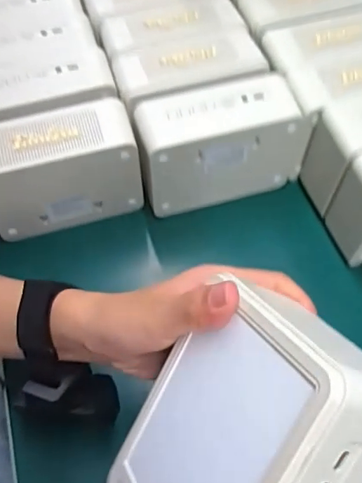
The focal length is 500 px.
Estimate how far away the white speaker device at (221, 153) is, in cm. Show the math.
Endpoints: (141, 164), (310, 125)
True span ≈ 16.3 cm
Apparent span = √((310 − 141)² + (164 − 125)²) = 173 px
Distance = focal length × true span / apparent span = 500 × 16.3 / 173 = 47.1 cm
